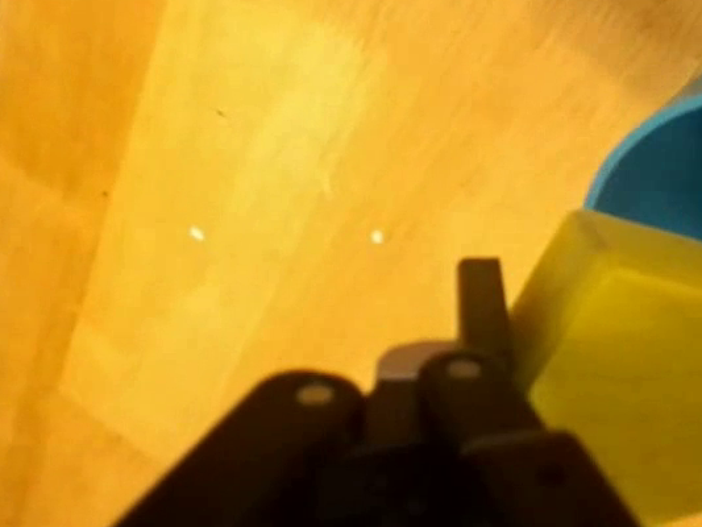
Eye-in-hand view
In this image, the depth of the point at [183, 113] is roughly 14.3 in.
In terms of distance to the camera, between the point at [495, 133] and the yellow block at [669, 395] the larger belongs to the point at [495, 133].
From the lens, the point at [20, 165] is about 16.9 in away.
